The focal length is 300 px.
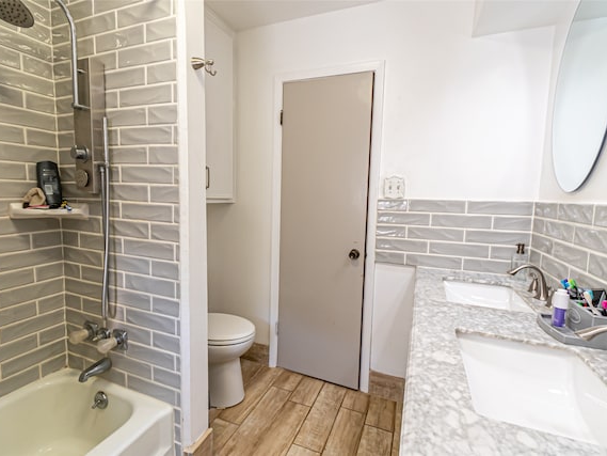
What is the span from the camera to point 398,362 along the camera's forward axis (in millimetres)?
1936

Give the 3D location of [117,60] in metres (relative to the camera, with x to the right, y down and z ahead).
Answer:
(-0.78, -0.70, 1.25)

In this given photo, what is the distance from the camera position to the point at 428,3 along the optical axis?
169cm

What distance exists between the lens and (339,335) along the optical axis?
2034 mm

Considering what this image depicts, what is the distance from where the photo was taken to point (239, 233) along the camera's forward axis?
2.27 meters

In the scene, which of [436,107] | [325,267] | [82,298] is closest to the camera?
[82,298]

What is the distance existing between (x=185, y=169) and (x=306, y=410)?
1539mm

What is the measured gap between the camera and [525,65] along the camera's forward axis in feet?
5.12

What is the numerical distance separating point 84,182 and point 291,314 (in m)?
1.48

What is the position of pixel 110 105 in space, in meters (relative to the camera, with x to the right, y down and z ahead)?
(-0.83, -0.53, 1.28)

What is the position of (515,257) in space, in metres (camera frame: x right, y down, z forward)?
(1.07, 0.15, 1.58)

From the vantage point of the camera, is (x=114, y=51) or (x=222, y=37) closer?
(x=114, y=51)

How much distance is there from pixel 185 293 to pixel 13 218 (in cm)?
80

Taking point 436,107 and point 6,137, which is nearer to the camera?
point 6,137

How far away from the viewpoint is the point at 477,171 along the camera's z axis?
1.68m

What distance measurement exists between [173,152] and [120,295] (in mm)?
704

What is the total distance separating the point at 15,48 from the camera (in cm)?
121

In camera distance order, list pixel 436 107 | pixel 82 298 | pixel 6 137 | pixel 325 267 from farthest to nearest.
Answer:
1. pixel 325 267
2. pixel 436 107
3. pixel 82 298
4. pixel 6 137

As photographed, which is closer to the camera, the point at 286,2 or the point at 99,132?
the point at 99,132

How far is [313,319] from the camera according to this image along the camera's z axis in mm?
2098

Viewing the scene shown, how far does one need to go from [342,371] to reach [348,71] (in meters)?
1.92

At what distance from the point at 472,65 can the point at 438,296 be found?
1.24m

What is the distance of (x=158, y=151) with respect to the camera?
1217mm
